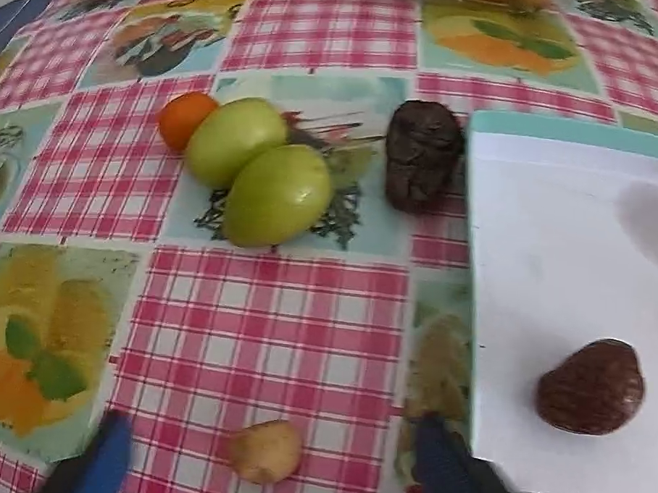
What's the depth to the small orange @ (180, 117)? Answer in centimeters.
approx. 21.3 centimeters
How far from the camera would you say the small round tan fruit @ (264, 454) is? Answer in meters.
approx. 0.147 meters
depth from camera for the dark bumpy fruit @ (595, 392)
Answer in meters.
approx. 0.121 meters
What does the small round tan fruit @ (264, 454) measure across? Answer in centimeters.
approx. 2.7 centimeters
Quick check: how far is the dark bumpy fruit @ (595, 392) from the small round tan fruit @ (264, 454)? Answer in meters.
approx. 0.119 meters
